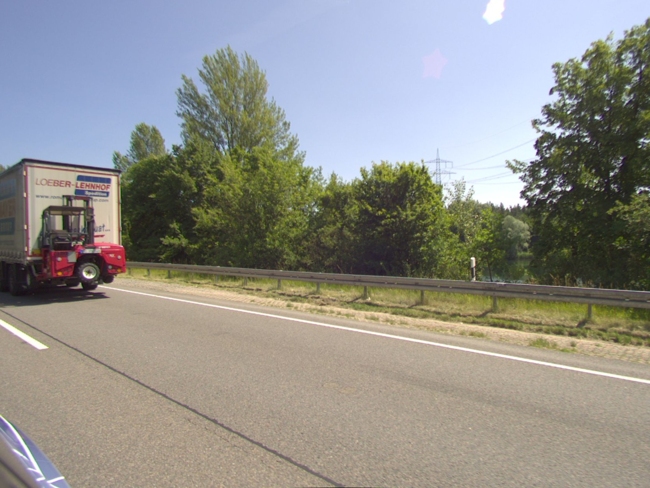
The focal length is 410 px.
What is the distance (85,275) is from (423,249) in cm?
1272

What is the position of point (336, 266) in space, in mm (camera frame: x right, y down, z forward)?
(580, 1054, 19033)

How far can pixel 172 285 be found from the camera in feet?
57.1

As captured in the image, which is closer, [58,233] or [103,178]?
[58,233]

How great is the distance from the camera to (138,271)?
37.5 ft

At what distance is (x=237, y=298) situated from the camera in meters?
13.5

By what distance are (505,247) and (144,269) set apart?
38.1 ft

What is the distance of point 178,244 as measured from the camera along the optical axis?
95.1 feet

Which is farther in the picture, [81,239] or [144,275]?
[144,275]

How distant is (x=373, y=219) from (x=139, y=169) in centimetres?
895

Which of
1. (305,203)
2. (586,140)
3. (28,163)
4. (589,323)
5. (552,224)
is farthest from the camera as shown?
(305,203)

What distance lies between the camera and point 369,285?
38.4 feet

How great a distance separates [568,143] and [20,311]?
17102 millimetres

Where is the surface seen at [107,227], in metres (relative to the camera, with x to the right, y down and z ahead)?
(-6.09, -0.46, 11.68)

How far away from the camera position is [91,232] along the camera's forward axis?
1161cm

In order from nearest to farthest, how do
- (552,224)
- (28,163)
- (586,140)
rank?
1. (28,163)
2. (586,140)
3. (552,224)

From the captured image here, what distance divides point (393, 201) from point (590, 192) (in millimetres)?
7499

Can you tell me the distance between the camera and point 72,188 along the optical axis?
1133 centimetres

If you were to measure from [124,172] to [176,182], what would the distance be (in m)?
22.7

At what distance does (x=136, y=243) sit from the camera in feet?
40.7

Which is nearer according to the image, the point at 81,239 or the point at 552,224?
the point at 81,239

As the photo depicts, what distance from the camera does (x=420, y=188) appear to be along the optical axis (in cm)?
1774

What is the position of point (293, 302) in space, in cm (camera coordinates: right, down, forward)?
(-96, 178, 1275)
